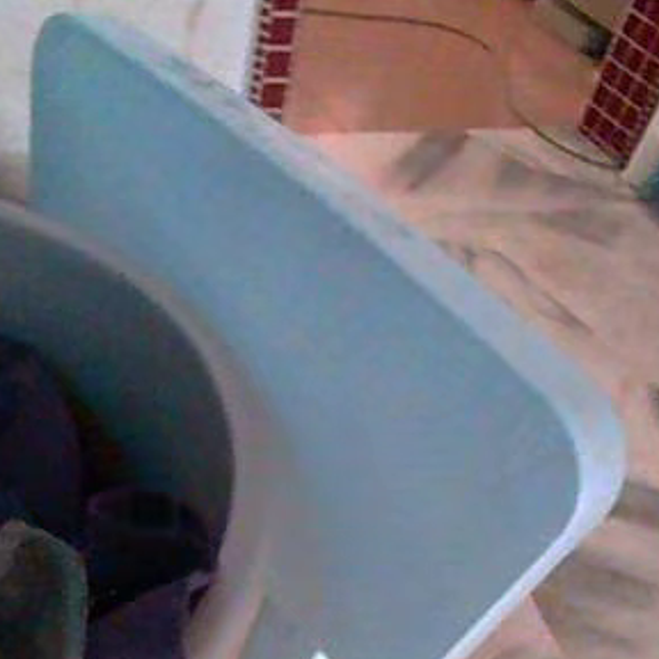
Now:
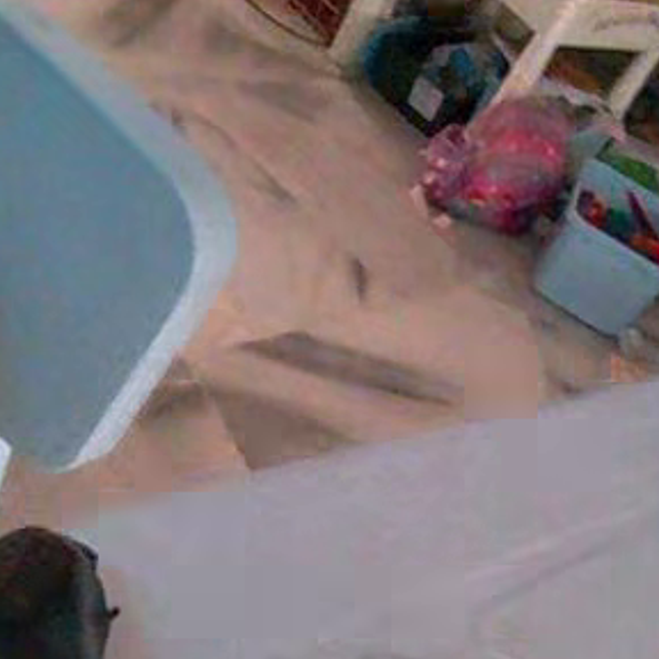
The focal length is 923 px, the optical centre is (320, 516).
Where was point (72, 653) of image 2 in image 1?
on the gripper
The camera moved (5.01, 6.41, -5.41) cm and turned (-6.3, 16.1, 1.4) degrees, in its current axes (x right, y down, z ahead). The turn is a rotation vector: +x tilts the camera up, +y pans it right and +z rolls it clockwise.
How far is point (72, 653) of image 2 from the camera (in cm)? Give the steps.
In image 1: it moves with the camera, so can't triangulate
Estimated depth ≈ 9.1 cm
